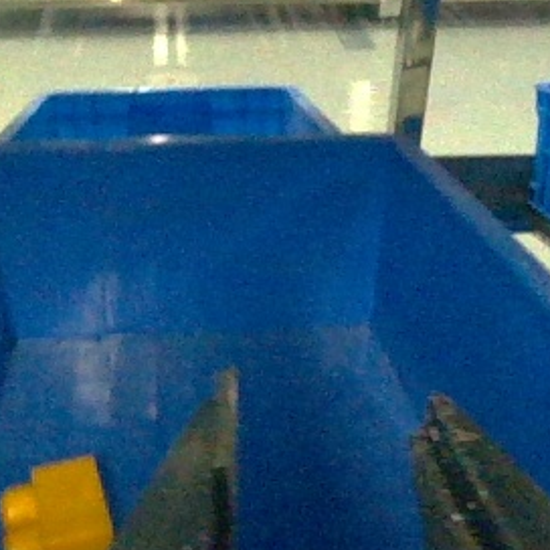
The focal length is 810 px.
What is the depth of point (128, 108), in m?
1.040
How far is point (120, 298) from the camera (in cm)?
67.6
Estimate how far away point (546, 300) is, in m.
0.390
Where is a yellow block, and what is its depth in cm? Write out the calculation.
Pixel: (53, 522)
Edges: (3, 536), (107, 511)
Size in the image = √((107 − 3)² + (536 − 511)²) = 107 px
Physical size ≈ 5.8 cm
Depth = focal length × physical size ÷ size in the image = 810 × 5.8 ÷ 107 = 43.9 cm
